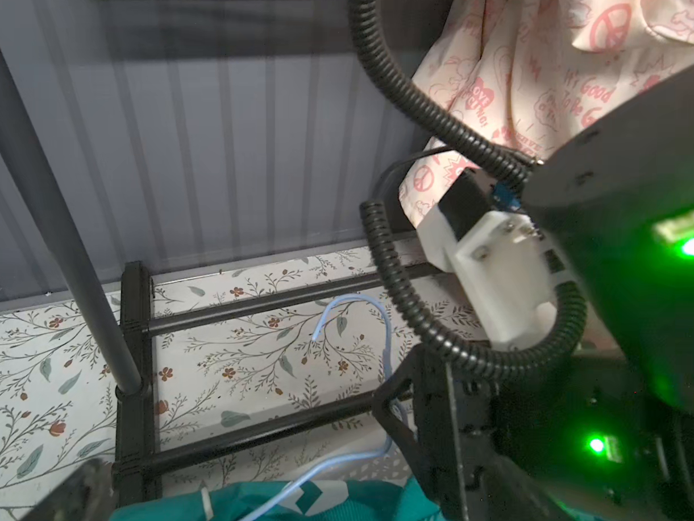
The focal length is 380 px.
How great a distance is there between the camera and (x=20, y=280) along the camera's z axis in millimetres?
476

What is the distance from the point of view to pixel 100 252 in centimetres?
50.2

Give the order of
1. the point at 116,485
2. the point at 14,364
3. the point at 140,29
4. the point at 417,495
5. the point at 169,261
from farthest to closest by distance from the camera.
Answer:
1. the point at 169,261
2. the point at 14,364
3. the point at 140,29
4. the point at 116,485
5. the point at 417,495

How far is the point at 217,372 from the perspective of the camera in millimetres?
439

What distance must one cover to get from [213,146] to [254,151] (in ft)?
0.184

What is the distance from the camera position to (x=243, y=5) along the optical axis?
0.400 meters

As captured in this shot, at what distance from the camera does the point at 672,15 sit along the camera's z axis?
0.284 metres

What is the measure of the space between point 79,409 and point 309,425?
0.253 m

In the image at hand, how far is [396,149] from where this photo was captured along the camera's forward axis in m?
0.603

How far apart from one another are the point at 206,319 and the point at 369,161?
1.078 ft

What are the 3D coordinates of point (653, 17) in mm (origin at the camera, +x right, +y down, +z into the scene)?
(204, -154, 291)

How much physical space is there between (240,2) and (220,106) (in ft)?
0.354

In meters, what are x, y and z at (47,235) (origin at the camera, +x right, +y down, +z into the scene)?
(-0.204, -0.016, 0.233)

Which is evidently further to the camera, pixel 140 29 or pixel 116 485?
pixel 140 29

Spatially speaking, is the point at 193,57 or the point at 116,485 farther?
the point at 193,57

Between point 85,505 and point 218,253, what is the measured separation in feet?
1.764

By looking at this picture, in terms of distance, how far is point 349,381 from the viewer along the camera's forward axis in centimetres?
46.1

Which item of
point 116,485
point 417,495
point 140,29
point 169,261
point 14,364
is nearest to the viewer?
point 417,495

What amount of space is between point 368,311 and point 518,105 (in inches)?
11.52

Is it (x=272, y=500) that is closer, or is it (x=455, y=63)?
(x=272, y=500)

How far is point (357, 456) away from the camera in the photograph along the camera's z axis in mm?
295

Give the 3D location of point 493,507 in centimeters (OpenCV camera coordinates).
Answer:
(3.3, 5.4, 9.6)

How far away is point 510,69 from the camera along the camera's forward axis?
1.484 feet
